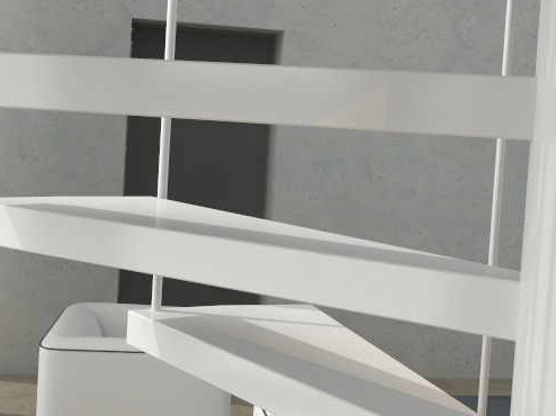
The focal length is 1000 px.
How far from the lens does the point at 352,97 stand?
0.98 meters

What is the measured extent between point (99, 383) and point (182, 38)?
3040 mm

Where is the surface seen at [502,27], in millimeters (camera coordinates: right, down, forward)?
(1406, -1131, 6163)

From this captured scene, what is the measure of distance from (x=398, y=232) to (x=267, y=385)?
4840 millimetres

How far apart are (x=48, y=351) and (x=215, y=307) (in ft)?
6.53

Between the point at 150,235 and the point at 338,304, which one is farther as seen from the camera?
the point at 150,235

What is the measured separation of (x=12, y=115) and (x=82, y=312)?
6.31ft

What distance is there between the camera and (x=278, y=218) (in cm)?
605

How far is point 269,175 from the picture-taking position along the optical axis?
20.6 feet

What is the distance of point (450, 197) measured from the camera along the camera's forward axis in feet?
20.4

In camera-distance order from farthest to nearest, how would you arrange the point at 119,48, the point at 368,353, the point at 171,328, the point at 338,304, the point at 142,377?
the point at 119,48 > the point at 142,377 > the point at 171,328 > the point at 368,353 > the point at 338,304

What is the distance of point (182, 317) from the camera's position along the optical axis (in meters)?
1.72

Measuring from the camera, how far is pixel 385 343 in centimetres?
623

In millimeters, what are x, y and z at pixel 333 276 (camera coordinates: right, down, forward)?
(62, 76, 1109)

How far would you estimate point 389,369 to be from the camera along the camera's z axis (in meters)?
1.43

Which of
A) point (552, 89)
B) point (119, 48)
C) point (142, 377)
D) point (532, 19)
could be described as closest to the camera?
point (552, 89)

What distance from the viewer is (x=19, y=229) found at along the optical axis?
4.69ft

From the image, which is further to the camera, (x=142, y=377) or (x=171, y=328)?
(x=142, y=377)

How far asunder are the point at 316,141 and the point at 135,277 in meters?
1.42

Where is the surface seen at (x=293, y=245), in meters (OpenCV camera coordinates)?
(0.02, 0.04, 1.17)

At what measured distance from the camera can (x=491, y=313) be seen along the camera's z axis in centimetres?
100

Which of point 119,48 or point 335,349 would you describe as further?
point 119,48

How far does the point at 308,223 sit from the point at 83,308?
6.80 ft
